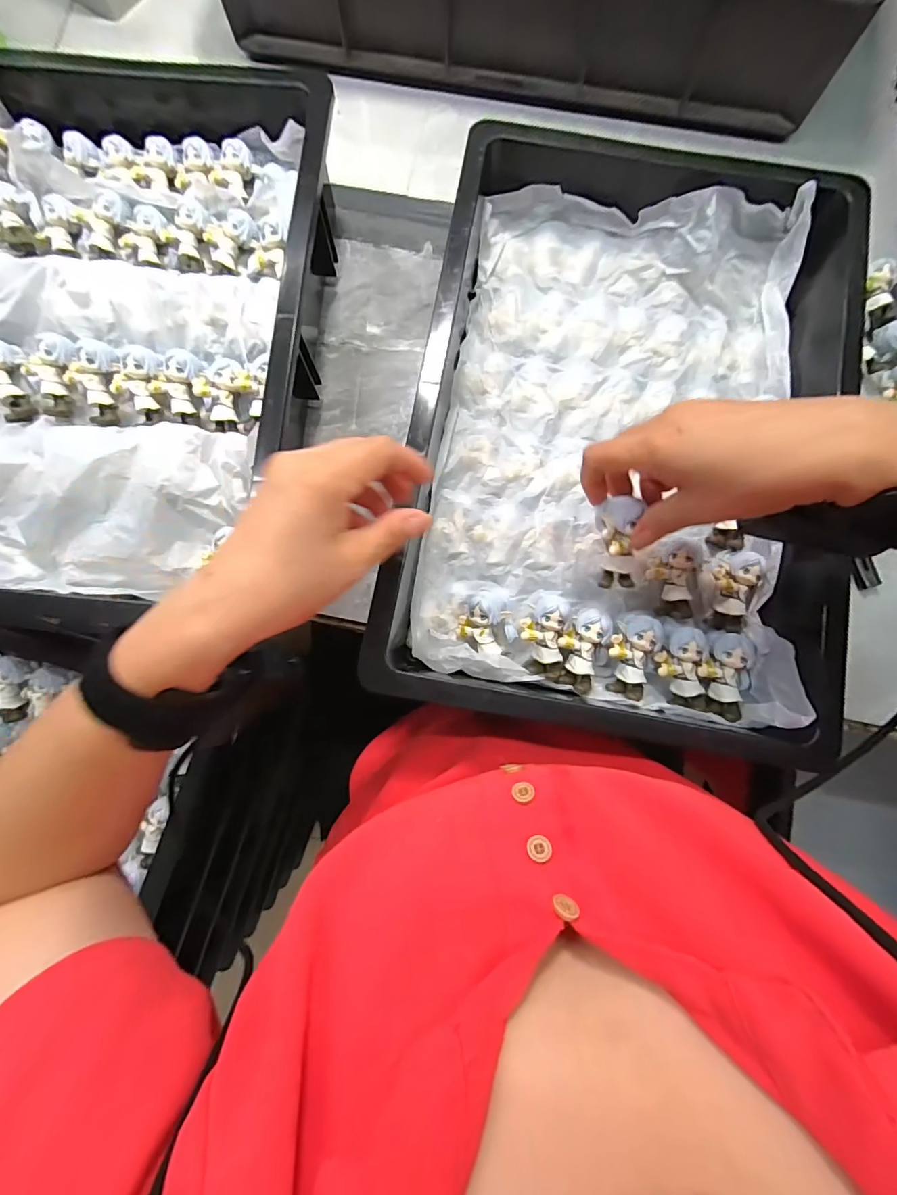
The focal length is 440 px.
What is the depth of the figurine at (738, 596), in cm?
34.3
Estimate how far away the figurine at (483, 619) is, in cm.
32.7
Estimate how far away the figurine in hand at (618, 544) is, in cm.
29.5
